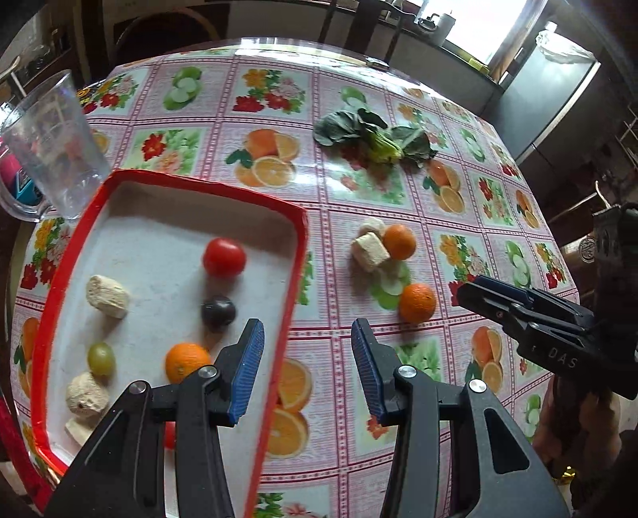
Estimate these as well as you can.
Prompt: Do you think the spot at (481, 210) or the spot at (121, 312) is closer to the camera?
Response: The spot at (121, 312) is nearer.

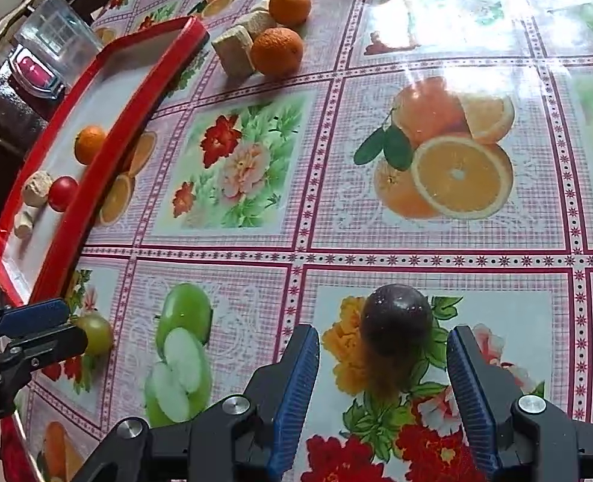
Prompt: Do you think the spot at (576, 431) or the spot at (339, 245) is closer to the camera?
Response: The spot at (576, 431) is nearer.

